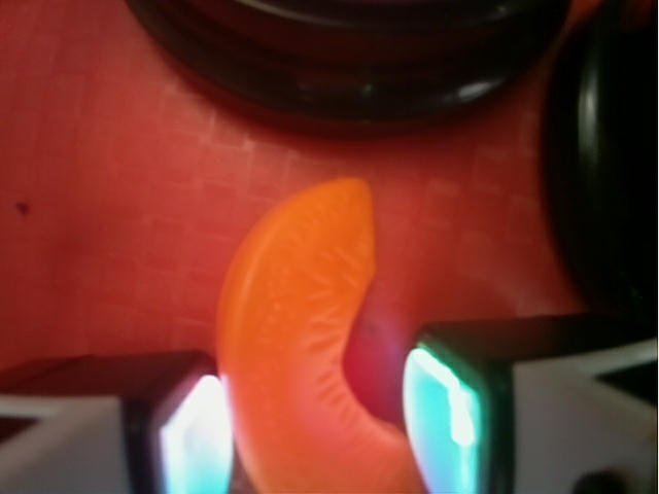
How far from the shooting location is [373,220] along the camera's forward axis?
0.199 ft

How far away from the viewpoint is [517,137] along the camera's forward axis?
0.202 feet

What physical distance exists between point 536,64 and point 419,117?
0.090 feet

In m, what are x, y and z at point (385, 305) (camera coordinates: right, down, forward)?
(0.013, 0.010, 0.063)

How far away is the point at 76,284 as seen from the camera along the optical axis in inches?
2.50

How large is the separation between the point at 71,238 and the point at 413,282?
66 millimetres

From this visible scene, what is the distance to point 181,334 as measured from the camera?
0.208ft

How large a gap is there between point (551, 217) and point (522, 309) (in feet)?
0.060

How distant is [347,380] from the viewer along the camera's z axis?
0.063 m

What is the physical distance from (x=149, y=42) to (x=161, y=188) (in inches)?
1.12

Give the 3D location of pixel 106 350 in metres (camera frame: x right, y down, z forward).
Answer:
(-0.040, 0.019, 0.064)

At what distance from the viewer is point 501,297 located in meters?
0.062

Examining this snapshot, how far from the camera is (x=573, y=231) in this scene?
0.059 m

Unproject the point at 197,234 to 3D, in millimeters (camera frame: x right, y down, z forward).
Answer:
(-22, -3, 63)

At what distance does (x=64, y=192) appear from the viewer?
63mm

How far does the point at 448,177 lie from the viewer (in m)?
0.062

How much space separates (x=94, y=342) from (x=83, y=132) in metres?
0.041

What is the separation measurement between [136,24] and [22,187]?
4.0 centimetres
